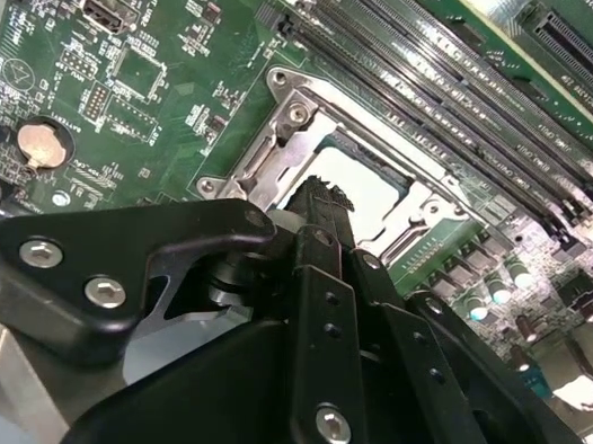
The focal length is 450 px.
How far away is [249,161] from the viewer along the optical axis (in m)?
0.181

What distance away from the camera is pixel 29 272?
6.5 cm

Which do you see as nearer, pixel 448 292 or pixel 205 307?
pixel 205 307

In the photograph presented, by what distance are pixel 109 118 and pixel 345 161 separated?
97mm

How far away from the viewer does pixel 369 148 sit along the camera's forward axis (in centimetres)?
17.6

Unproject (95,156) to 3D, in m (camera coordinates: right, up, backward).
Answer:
(-0.086, 0.028, -0.190)

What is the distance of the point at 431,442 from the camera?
0.068m

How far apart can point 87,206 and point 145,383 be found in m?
0.162

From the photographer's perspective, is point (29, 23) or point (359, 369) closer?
point (359, 369)

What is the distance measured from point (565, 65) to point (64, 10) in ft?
0.585

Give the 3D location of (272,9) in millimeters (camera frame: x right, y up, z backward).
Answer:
(-8, 66, -140)

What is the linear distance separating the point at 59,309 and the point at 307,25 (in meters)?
0.127

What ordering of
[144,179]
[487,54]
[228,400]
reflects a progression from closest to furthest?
[228,400]
[487,54]
[144,179]

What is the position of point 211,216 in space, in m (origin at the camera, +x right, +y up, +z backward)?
(-0.020, 0.001, -0.102)

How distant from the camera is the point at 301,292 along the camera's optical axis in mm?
90

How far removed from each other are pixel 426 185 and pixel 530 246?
0.061 m

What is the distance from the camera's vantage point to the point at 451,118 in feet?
0.561

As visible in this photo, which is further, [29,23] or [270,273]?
[29,23]

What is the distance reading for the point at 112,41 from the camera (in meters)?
0.165

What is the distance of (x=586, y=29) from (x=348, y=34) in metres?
0.081

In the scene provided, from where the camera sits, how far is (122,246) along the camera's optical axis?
8.0 centimetres

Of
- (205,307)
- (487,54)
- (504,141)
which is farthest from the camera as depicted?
(504,141)

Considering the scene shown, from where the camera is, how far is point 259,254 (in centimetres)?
10.9
